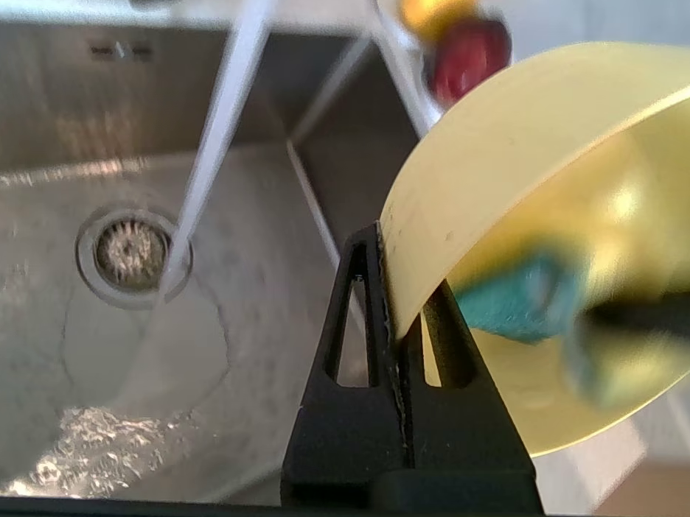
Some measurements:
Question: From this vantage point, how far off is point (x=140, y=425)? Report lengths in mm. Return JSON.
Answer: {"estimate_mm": 448}

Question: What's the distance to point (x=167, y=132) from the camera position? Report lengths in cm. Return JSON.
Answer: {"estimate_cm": 50}

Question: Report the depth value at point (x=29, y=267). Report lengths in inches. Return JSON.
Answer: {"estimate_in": 18}

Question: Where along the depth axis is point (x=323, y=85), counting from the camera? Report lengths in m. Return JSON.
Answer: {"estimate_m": 0.53}

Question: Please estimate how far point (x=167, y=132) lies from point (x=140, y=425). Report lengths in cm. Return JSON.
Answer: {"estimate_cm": 30}

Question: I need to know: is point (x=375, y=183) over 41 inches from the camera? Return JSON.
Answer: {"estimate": false}

